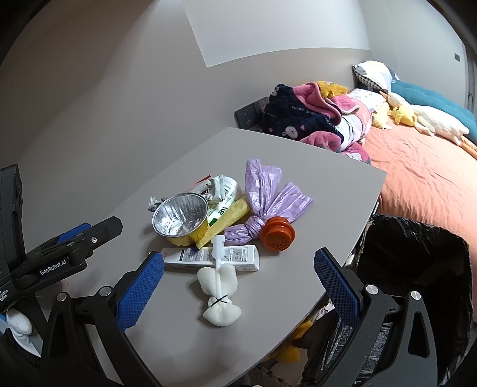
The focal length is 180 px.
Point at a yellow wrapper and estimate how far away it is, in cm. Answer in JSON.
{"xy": [241, 207], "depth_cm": 26.6}
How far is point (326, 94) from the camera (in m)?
0.563
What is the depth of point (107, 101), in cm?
31.2
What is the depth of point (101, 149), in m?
0.358
